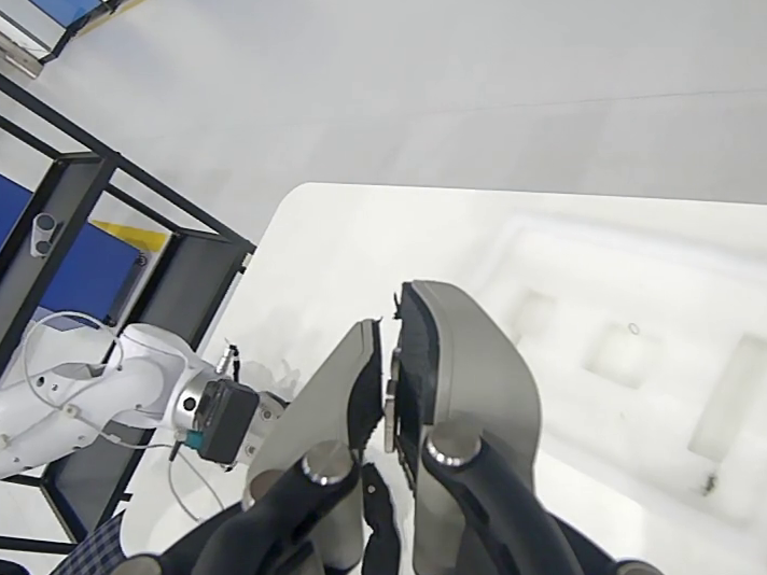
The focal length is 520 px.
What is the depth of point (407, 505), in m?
0.504
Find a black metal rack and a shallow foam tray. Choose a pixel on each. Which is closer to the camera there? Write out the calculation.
Black metal rack: pixel (195, 270), depth ≈ 127.3 cm
Shallow foam tray: pixel (688, 374), depth ≈ 39.2 cm
Comparison: 39.2 < 127.3
Closer: shallow foam tray
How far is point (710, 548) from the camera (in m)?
0.359
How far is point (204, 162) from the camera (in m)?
2.318
